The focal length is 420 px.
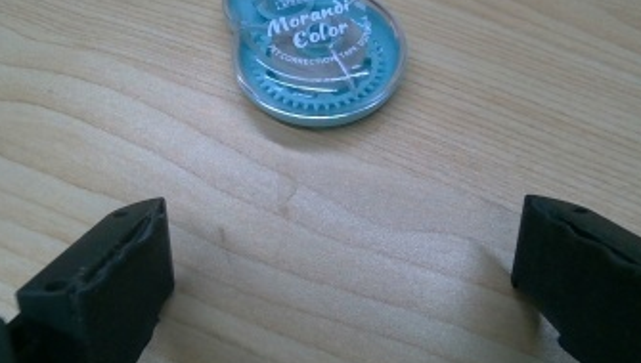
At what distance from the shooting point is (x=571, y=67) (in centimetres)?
13.8

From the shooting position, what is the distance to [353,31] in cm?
12.4

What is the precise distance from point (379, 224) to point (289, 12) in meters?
0.070

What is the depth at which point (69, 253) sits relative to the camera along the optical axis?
0.063 metres

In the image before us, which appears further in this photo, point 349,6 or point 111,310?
point 349,6

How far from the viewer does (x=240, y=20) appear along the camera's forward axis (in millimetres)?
133

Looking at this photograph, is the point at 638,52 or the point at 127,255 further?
the point at 638,52

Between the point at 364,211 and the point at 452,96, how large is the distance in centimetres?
5.0

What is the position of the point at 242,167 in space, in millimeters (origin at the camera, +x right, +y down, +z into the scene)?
(-22, -4, 116)

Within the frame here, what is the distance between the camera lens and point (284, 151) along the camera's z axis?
0.389ft

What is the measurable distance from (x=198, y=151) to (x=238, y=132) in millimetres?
13

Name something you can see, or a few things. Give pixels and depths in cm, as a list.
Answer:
- teal correction tape [316, 39]: 12.1 cm

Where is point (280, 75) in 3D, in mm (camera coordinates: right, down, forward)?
(-12, -31, 121)

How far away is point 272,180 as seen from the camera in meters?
0.114

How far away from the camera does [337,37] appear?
12.2cm

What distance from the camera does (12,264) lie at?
100 millimetres

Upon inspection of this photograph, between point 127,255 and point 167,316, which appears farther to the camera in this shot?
point 167,316

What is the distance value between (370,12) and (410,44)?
0.020m
